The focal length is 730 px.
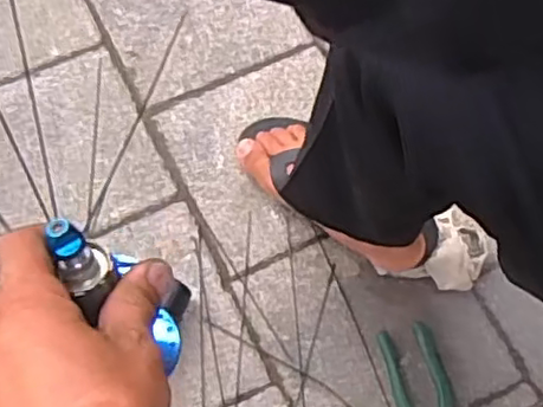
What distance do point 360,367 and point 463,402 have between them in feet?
0.389

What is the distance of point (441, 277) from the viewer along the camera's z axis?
84.0 cm

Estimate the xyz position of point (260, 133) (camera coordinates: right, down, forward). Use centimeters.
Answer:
(-1.3, -8.4, 89.2)

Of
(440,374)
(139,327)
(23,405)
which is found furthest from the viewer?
(440,374)

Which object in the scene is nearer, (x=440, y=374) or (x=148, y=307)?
(x=148, y=307)

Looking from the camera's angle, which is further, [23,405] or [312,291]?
[312,291]

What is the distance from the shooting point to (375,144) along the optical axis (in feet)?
1.591

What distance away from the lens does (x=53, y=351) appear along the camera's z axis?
309 mm

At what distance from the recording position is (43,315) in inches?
12.53

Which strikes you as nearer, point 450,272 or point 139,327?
point 139,327

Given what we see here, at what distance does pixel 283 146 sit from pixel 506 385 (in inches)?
14.79

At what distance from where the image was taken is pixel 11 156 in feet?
3.022

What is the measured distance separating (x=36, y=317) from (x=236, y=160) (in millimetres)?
617

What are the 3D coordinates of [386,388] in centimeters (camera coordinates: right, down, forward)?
(12.7, 20.6, 80.5)

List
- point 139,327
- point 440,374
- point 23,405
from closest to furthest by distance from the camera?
1. point 23,405
2. point 139,327
3. point 440,374

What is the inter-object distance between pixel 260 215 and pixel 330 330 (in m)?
0.165

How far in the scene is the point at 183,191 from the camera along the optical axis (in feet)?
2.962

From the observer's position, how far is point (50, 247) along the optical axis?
349 millimetres

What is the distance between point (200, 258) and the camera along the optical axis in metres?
0.865

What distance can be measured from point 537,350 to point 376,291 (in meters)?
0.191

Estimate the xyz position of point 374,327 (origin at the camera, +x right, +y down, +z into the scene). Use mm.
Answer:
(118, 142, 832)

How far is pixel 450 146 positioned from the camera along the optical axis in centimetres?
42.3

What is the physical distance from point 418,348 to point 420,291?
6.8cm
